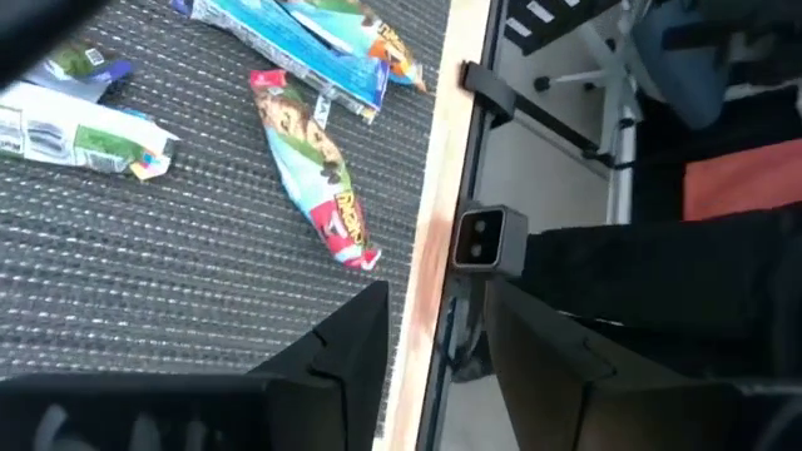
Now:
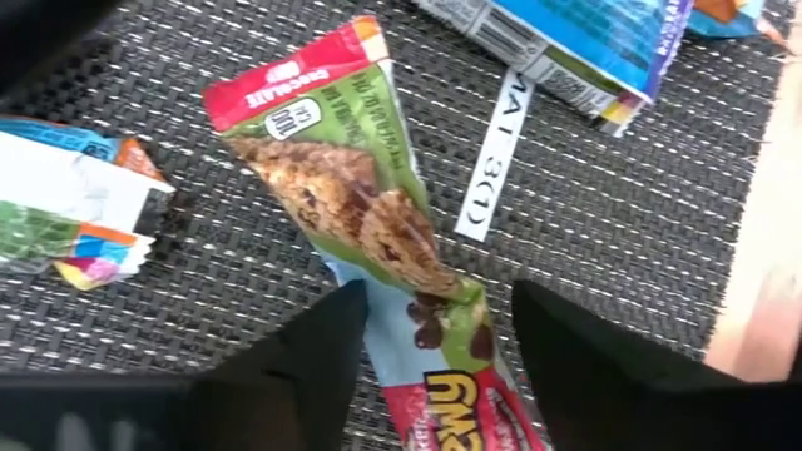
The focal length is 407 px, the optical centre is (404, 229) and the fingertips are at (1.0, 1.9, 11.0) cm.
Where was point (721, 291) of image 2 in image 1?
[421, 190]
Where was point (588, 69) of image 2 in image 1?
[350, 94]
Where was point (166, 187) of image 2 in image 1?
[174, 137]
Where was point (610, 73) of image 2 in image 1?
[359, 96]
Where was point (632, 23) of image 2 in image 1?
[363, 78]
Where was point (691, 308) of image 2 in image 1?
[409, 197]
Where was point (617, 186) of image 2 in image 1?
[372, 144]
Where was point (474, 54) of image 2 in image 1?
[303, 87]
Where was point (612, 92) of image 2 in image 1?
[361, 104]
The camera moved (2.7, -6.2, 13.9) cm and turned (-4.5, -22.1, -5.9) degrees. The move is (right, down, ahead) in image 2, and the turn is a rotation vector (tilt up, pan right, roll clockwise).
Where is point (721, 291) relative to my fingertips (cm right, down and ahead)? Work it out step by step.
In image 1: (421, 190)
Lens distortion: small
Corrected for the turn = (421, 190) rotated by (4.5, 22.1, 5.9) degrees = (597, 162)
Disparity in y = 162 - 291 = -129 px
Pixels from centre = 162 - 229 = -67 px
Depth = (focal length * move down - pixels from centre * move ahead) / disparity = (407 * (-6.2) - (-67) * 13.9) / (-129) = (-2523.4 - (-931.3)) / (-129) = -1592.1 / (-129) = 12.3 cm
Right of the camera = (x - centre x) * depth / focal length = (721 - 404) * 12.3 / 407 = 9.6 cm
Down from the camera = (y - centre y) * depth / focal length = (291 - 229) * 12.3 / 407 = 1.9 cm
From the fingertips = (right, down, depth) - fingertips = (9.6, 1.9, 12.3) - (1.0, 1.9, 11.0) = (8.6, 0.0, 1.3) cm
Between the fingers? no
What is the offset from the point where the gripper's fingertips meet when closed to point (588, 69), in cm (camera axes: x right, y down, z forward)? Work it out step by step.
In image 1: (350, 94)
Lens distortion: small
Corrected for the turn = (350, 94) rotated by (4.5, 22.1, 5.9) degrees = (527, 56)
Disparity in x = 527 - 588 = -61 px
Pixels from centre = 527 - 404 = 123 px
Depth = (focal length * move right - pixels from centre * move ahead) / disparity = (407 * 2.7 - 123 * 13.9) / (-61) = (1098.9 - 1709.7) / (-61) = -610.8 / (-61) = 10.0 cm
Right of the camera = (x - centre x) * depth / focal length = (588 - 404) * 10.0 / 407 = 4.5 cm
Down from the camera = (y - centre y) * depth / focal length = (69 - 229) * 10.0 / 407 = -3.9 cm
From the fingertips = (right, down, depth) - fingertips = (4.5, -3.9, 10.0) - (1.0, 1.9, 11.0) = (3.5, -5.8, -1.0) cm
Between the fingers? no
